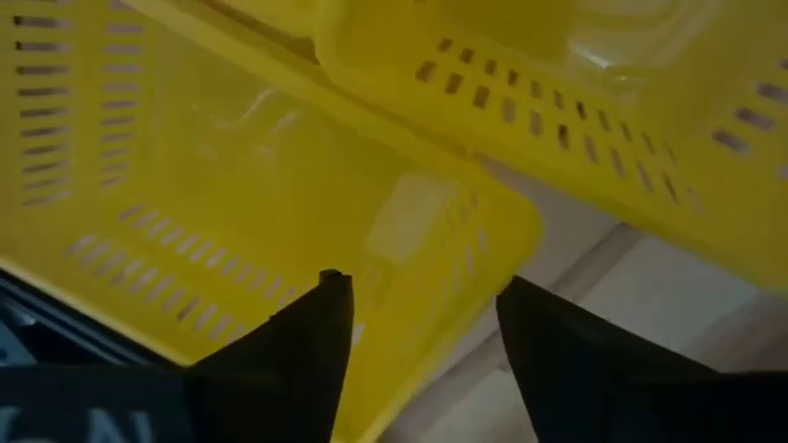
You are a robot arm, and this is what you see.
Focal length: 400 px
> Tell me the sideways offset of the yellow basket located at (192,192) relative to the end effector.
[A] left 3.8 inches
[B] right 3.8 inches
[A] left 3.8 inches
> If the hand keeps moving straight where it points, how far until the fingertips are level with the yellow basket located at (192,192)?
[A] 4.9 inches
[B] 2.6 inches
[B] 2.6 inches
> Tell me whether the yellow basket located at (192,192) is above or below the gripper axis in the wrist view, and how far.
up 0.4 inches
